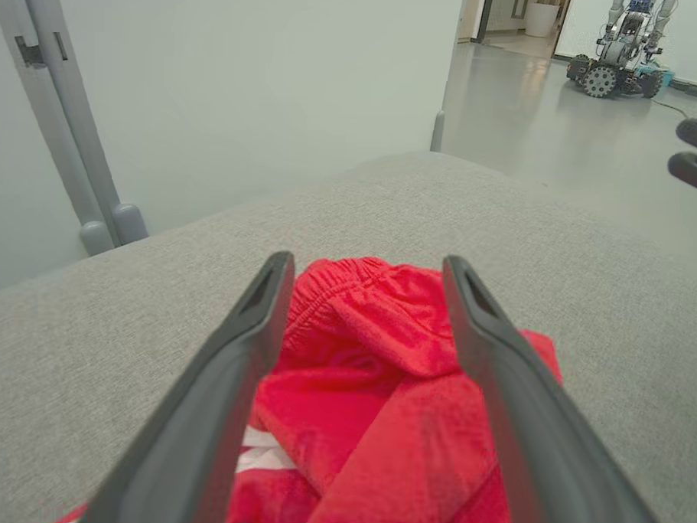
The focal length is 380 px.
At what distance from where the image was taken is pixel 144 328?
245 mm

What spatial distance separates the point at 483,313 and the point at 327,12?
2.553 feet

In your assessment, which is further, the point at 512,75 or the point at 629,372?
the point at 512,75

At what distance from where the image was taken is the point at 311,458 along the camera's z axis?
0.452ft

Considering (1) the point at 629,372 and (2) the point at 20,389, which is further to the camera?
(1) the point at 629,372

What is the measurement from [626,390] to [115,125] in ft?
2.17

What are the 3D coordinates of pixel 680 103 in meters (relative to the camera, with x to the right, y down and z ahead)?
(2.188, -1.037, 2.275)

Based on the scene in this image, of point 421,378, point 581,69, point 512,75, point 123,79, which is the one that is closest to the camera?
point 421,378

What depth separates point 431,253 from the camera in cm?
32.7

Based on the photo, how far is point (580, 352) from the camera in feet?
0.83

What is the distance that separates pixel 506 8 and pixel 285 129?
4.22 m

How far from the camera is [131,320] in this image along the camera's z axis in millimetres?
251

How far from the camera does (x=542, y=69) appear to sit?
9.866ft

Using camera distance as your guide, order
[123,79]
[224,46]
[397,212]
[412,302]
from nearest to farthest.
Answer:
[412,302], [397,212], [123,79], [224,46]

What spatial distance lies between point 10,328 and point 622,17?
3168mm

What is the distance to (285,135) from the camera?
29.56 inches

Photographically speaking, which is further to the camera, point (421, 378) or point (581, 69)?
point (581, 69)

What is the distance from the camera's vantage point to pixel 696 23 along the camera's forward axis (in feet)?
7.03

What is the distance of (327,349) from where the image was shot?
0.17 meters

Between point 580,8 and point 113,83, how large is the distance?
3.71 m

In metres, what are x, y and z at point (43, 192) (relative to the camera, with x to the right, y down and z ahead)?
(-0.413, -0.093, 0.495)

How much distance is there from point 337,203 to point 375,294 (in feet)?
0.78

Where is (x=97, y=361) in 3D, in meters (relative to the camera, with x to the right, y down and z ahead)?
(-0.150, 0.060, 0.223)
